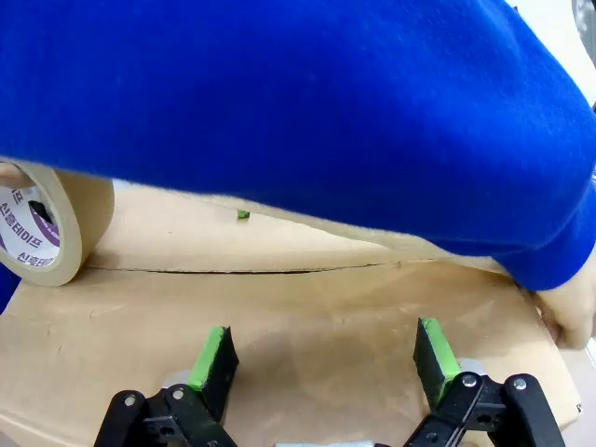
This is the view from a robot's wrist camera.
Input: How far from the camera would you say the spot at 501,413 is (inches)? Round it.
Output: Looks like 4in.
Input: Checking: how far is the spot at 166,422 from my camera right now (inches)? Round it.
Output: Estimated at 4in.
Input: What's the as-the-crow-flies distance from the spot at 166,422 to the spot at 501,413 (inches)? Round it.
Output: It's about 5in.
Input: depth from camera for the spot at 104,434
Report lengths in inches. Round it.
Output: I'd say 3in.
